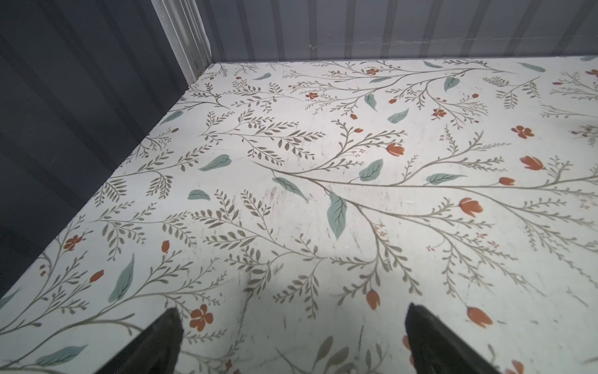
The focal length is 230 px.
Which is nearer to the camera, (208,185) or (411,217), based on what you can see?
(411,217)

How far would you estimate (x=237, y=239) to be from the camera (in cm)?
17.6

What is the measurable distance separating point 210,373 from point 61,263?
152 mm

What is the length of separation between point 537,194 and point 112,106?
0.444 metres

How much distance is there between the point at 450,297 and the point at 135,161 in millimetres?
300

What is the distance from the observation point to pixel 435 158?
208mm

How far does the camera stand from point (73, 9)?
9.54 inches

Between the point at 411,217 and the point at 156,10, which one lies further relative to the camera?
the point at 156,10

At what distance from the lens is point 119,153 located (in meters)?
0.302

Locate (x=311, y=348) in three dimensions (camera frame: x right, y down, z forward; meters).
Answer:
(0.007, 0.085, 0.129)

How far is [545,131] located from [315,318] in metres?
0.257

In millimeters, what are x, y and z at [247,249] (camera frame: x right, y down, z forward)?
(-39, 43, 170)

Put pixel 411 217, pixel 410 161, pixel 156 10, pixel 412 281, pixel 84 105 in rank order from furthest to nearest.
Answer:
pixel 156 10
pixel 84 105
pixel 410 161
pixel 411 217
pixel 412 281

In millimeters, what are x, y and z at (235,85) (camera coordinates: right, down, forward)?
(-92, -135, 328)

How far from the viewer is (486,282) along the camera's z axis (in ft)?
0.464

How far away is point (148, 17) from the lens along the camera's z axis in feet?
1.090

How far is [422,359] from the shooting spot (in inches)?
3.38

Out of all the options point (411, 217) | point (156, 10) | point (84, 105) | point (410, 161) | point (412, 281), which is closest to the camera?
point (412, 281)

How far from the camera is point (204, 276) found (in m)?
0.160

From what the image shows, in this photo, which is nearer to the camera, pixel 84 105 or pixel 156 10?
pixel 84 105

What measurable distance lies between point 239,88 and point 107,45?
0.530ft

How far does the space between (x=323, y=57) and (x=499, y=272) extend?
36.3 cm

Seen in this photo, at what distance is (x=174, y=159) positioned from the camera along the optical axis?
242mm
